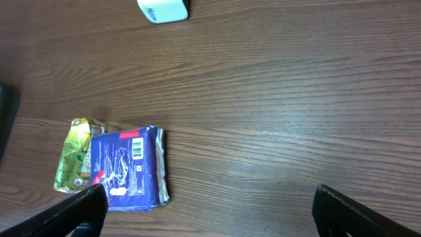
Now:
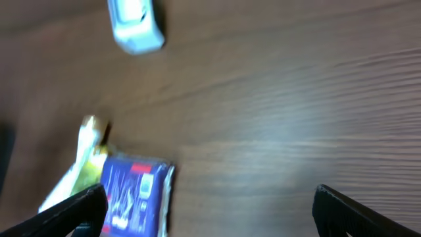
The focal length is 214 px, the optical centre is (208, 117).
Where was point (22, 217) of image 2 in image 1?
[23, 183]
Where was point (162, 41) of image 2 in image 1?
[188, 10]
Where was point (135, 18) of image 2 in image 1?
out of view
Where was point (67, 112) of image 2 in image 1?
[75, 79]
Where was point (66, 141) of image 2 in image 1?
[73, 109]
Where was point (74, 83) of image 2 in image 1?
[84, 48]
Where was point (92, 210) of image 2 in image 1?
on the gripper
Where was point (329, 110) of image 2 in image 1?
[368, 106]
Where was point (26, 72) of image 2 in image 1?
[34, 32]
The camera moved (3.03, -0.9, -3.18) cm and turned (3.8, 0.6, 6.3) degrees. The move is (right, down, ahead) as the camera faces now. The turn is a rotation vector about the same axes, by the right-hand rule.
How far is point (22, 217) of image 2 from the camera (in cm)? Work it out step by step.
Same point in image 1: (23, 183)
Lens distortion: small
With the camera's turn undone = (23, 183) rotated by (-3.8, -0.6, -6.3) degrees = (24, 221)
Shift in y = 221 - 217 = 4 px, too small to triangulate
Depth: about 49.2 cm
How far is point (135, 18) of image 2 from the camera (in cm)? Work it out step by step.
Same point in image 1: out of view, so can't triangulate
Depth: about 41.7 cm
